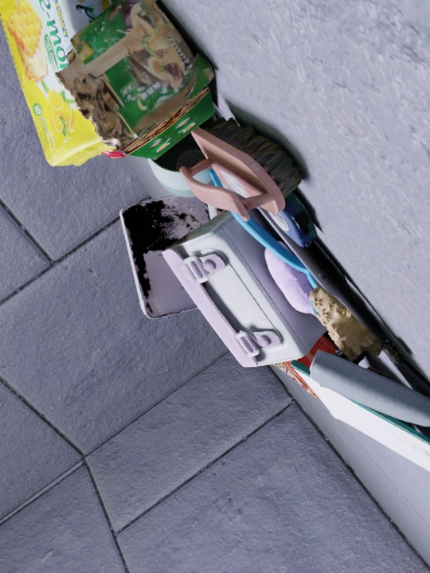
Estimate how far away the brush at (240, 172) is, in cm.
63.4
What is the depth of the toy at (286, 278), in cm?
85.9
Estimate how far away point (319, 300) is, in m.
0.727
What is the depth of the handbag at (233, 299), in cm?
94.1
